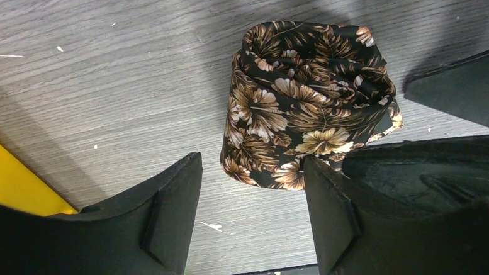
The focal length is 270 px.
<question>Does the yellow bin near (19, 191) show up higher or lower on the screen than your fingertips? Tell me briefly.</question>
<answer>In the camera image, the yellow bin near (19, 191) appears lower than the fingertips.</answer>
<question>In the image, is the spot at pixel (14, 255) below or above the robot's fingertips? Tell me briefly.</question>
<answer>The spot at pixel (14, 255) appears below the robot's fingertips in the image.</answer>
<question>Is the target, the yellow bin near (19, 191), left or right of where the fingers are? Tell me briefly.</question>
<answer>To center on the yellow bin near (19, 191), the arm must translate left.</answer>
